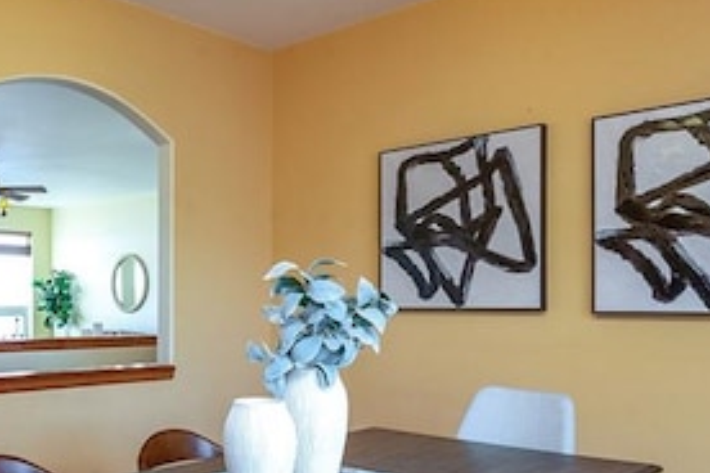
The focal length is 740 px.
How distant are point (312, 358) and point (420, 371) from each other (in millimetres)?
2032

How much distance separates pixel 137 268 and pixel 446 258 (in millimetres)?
5934

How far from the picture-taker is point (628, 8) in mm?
3193

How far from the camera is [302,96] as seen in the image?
4.05m

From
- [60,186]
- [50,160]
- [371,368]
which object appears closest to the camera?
[371,368]

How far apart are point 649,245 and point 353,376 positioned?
1.40m

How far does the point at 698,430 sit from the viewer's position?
292 centimetres

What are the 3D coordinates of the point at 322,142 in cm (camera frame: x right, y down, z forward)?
(-20, -47, 394)

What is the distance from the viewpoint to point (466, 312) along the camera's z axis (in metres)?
3.41

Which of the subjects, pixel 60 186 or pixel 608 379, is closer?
pixel 608 379

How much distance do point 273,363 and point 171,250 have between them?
6.79ft

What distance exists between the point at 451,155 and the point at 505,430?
1.33 meters

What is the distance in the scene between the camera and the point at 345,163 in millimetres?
3832

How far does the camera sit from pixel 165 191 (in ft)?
11.6

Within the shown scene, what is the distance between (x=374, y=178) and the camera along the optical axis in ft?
12.2

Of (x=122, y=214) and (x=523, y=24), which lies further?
(x=122, y=214)

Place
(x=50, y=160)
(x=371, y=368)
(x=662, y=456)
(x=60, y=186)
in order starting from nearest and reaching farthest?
(x=662, y=456) < (x=371, y=368) < (x=50, y=160) < (x=60, y=186)

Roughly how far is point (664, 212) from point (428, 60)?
122 centimetres

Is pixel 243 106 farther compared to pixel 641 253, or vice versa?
pixel 243 106

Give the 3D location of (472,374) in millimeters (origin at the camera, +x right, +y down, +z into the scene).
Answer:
(476, 610, 3375)

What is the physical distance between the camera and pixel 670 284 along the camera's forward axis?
9.69 ft

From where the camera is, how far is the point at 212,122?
12.4ft

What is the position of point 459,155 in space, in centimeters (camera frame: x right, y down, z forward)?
(41, -33, 345)
